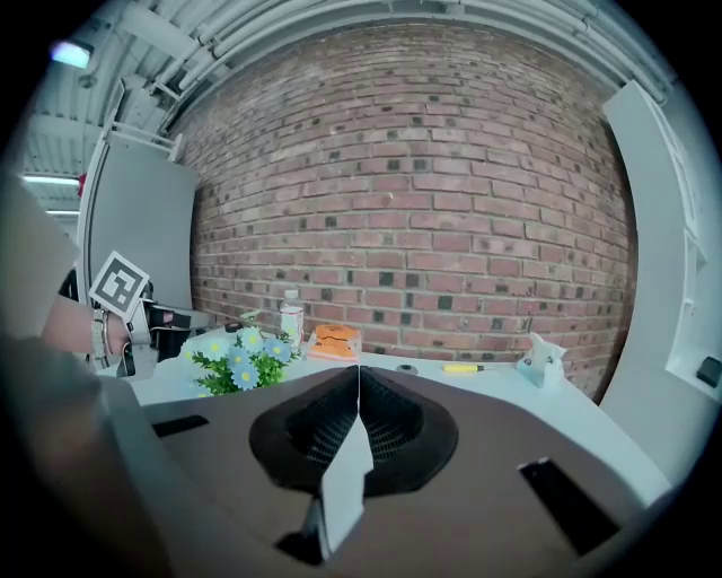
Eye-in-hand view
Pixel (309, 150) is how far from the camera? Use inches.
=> 20.0 in
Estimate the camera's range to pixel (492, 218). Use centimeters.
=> 40.6 cm
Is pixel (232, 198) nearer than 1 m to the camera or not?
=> yes
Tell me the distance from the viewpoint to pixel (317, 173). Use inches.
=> 20.2 in
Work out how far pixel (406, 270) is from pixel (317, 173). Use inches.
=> 17.4 in
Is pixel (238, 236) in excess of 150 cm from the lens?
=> no
